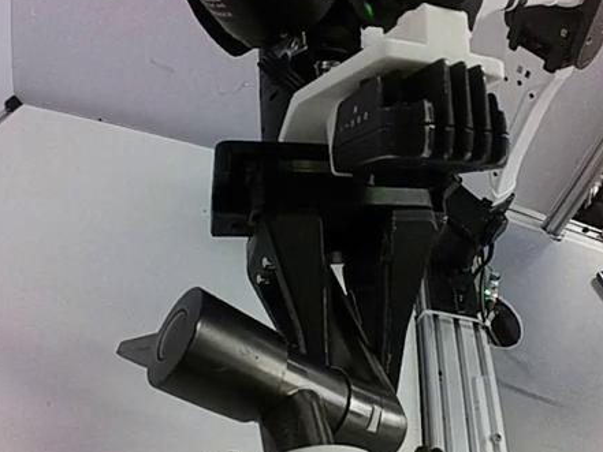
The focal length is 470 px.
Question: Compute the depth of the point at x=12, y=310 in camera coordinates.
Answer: roughly 43.4cm

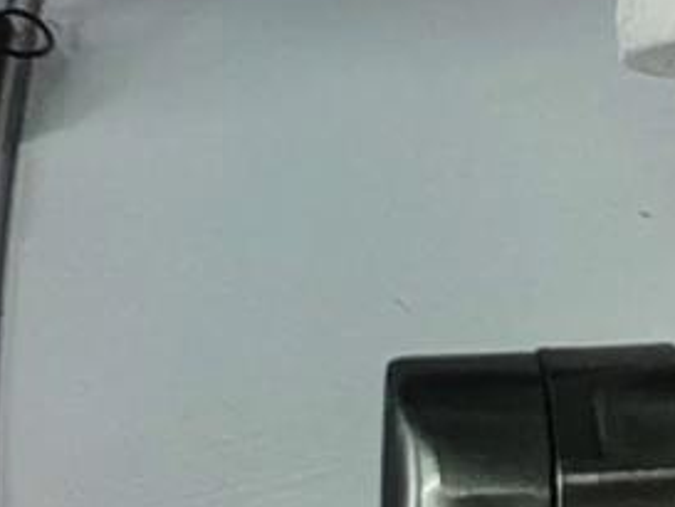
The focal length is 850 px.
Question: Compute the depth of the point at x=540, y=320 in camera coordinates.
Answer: roughly 35.6cm

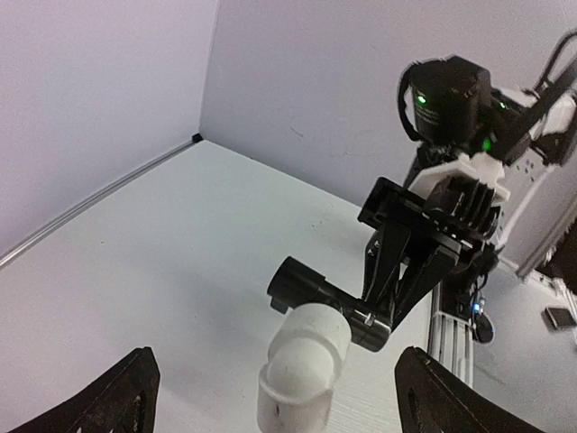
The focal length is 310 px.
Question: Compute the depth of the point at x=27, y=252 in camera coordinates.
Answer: roughly 41.9cm

